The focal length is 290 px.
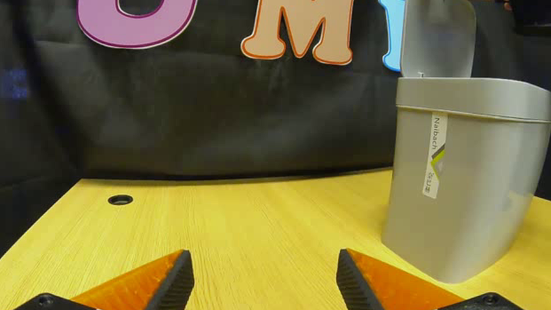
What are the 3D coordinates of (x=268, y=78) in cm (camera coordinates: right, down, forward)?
(-1.4, -18.2, 57.7)

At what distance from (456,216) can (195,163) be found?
50.7 cm

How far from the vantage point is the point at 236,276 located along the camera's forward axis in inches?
12.37

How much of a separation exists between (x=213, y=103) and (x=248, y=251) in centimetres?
34.0

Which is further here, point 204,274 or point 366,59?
point 366,59

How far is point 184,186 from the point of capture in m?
0.603

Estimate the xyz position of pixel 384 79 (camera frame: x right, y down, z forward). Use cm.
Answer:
(28.9, -22.0, 68.1)

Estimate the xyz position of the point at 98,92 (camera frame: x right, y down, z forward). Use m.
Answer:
(-0.344, -0.133, 0.461)

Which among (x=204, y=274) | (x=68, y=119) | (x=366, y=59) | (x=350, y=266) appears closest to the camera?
(x=350, y=266)

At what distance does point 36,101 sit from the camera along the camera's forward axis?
1.348ft

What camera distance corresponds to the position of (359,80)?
660 millimetres

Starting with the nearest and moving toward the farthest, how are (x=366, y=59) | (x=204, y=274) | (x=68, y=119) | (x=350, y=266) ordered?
(x=350, y=266) → (x=204, y=274) → (x=68, y=119) → (x=366, y=59)

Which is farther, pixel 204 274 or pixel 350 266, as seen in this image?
pixel 204 274

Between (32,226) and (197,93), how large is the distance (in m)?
0.425

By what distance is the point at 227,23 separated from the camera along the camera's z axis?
49.7 centimetres

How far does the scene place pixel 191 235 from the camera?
15.87 inches

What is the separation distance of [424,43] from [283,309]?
0.439 m

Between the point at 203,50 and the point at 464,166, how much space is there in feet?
1.605

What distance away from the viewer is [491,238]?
0.854 feet

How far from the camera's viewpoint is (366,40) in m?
0.633

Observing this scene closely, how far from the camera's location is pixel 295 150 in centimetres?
66.8

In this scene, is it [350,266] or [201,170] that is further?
[201,170]

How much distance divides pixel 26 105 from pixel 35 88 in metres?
0.044
